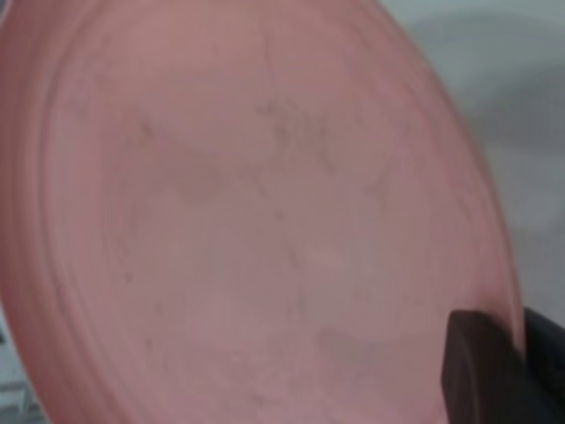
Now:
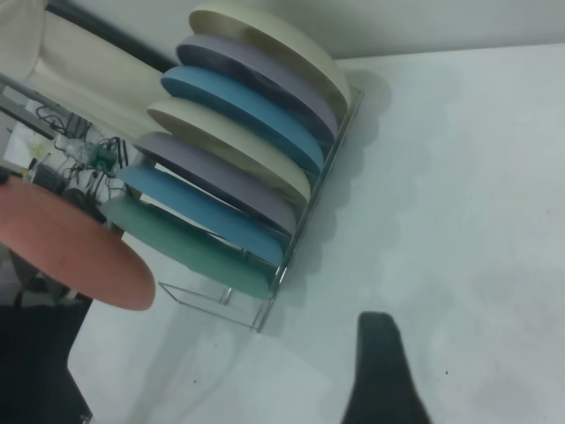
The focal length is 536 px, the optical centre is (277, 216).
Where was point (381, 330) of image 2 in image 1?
on the gripper
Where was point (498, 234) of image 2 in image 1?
out of view
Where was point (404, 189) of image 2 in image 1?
out of view
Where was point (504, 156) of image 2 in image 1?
out of view
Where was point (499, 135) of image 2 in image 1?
out of view
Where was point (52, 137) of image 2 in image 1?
out of view
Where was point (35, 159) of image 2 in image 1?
out of view
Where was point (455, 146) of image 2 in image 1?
out of view
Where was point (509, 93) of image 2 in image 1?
out of view
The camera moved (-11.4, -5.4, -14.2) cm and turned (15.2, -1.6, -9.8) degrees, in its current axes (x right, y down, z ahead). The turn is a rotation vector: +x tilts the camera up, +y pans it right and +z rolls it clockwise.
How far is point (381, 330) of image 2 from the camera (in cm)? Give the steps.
Match in image 1: it moves with the camera, so can't triangulate
Depth by eye ≈ 11.3 cm
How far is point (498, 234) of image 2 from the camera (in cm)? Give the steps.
Match in image 1: out of view, so can't triangulate
Depth by eye ≈ 42.1 cm
